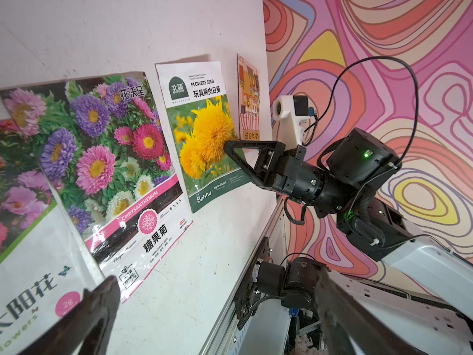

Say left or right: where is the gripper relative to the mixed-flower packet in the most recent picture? right
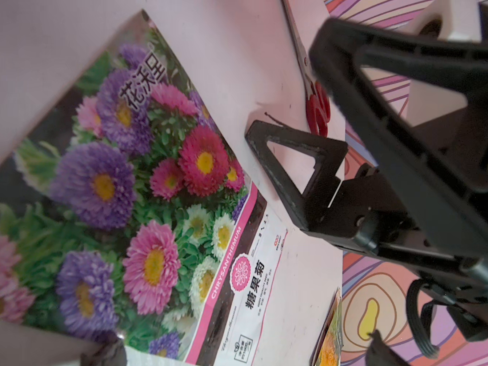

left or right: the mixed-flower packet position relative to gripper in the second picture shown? left
